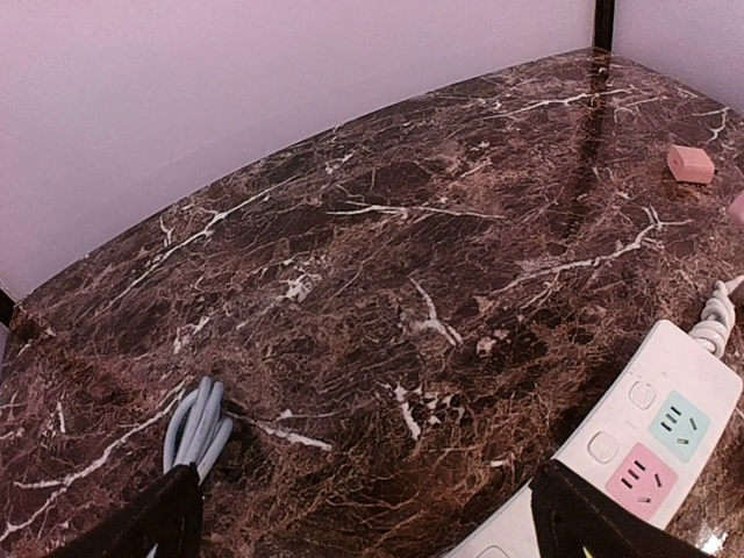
Q1. When the white power strip is moved over to the small pink block at (691, 165), does it end up farther from the camera or closer to it?
A. closer
B. farther
A1. B

Q2. Which direction, right or left, takes the gripper farther from the small pink block at (691, 165)?
A. right
B. left
A2. B

Q3. In this photo, which way must the white power strip travel vertically to reach the small pink block at (691, 165): up or down?
A. up
B. down
A3. A

Q4. Are the fingers to the right of the white power strip?
A. Yes
B. No
A4. B

